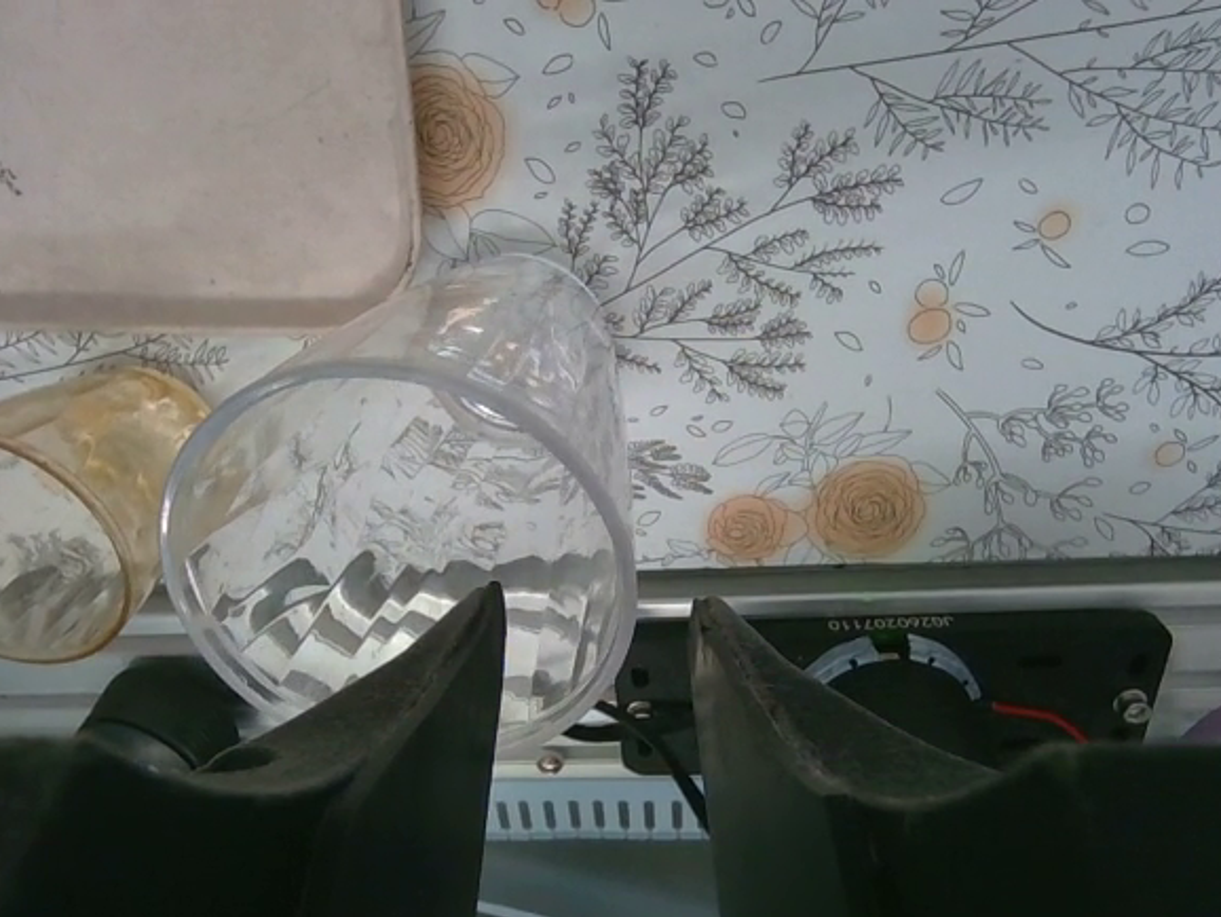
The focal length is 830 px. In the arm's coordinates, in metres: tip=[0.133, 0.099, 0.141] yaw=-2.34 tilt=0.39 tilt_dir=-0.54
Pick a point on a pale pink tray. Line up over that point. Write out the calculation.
Pale pink tray: at (159, 148)
Where the gripper would land: (641, 371)
Error right in the image ≈ -0.141 m
Error up in the image ≈ 0.065 m
Image right, in the arm's axes = (cos(yaw), sin(yaw)) = (cos(-2.34), sin(-2.34)) = (-0.696, -0.718)
Image up, in the arm's axes = (-sin(yaw), cos(yaw)) = (0.718, -0.696)
Move = error right * image right + error up * image up = -0.141 * (-0.696, -0.718) + 0.065 * (0.718, -0.696) = (0.145, 0.056) m
Target = tip + move = (0.133, 0.099) + (0.145, 0.056) = (0.278, 0.155) m
Length of the move = sqrt(0.145^2 + 0.056^2) = 0.155 m
Lined up to begin with (within 0.02 m)? 0.155 >= 0.02, so no
